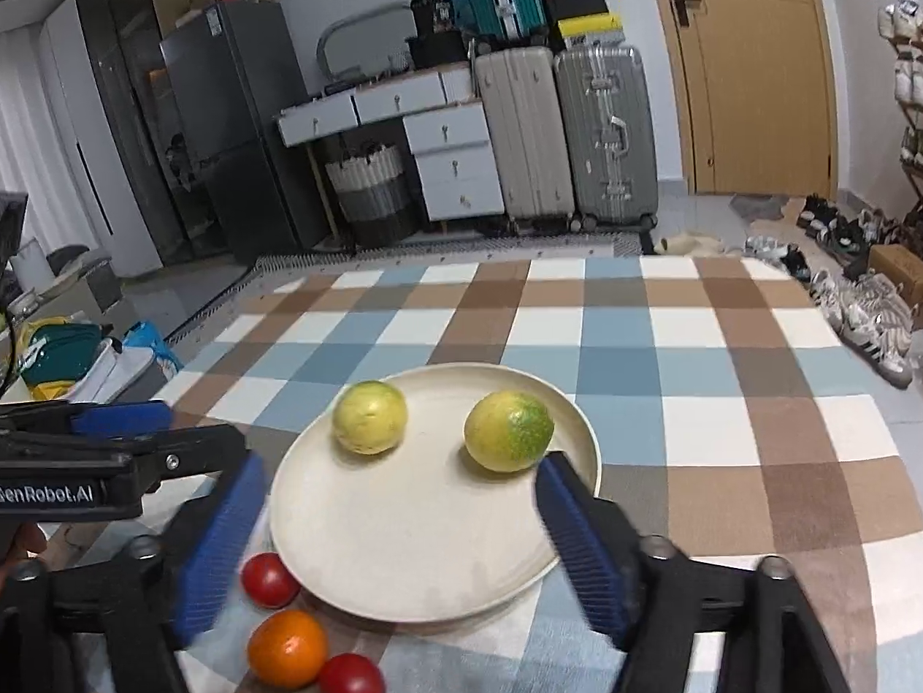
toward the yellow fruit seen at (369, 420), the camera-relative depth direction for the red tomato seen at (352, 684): farther
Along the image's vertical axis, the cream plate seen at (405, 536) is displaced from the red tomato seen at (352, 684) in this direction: up.
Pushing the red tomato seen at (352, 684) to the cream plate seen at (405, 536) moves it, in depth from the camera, farther
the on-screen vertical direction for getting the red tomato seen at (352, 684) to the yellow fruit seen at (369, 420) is up
